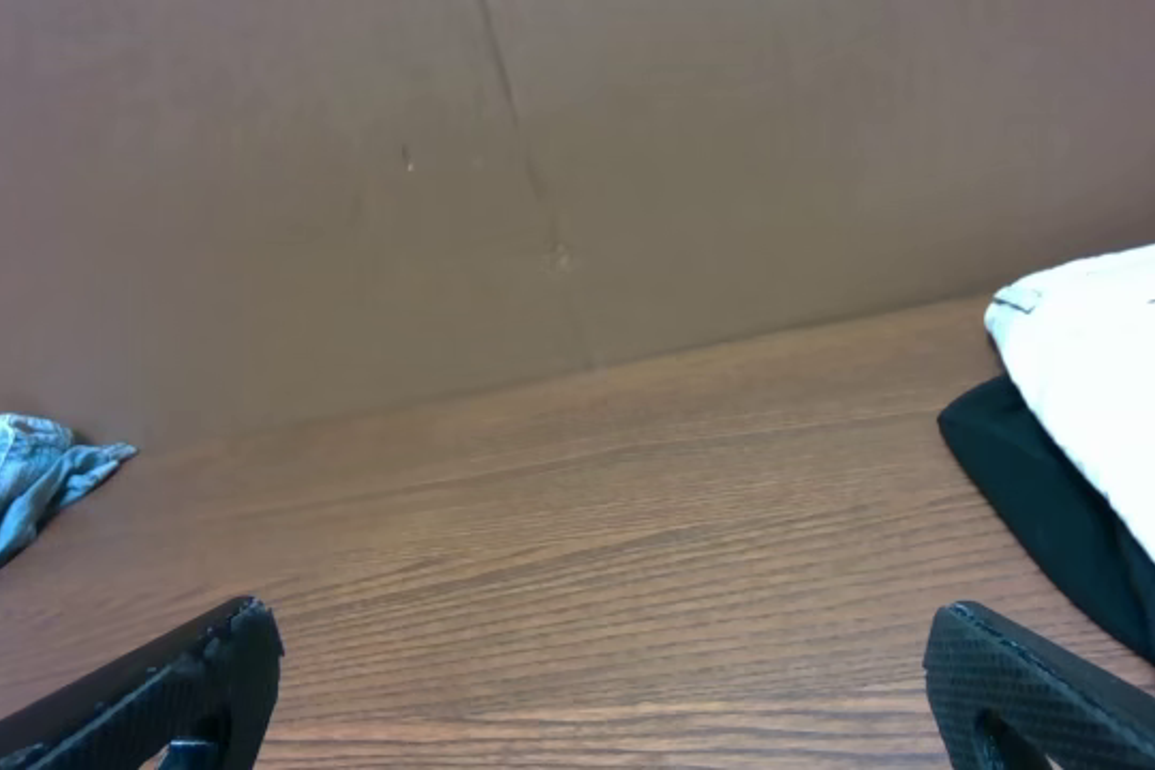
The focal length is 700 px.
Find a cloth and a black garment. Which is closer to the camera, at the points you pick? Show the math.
Cloth: pixel (24, 471), depth ≈ 65.7 cm
Black garment: pixel (1061, 520), depth ≈ 32.5 cm
Comparison: 32.5 < 65.7
Closer to the camera: black garment
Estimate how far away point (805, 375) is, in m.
0.54
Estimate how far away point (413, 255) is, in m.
0.61
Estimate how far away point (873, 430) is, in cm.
44.9
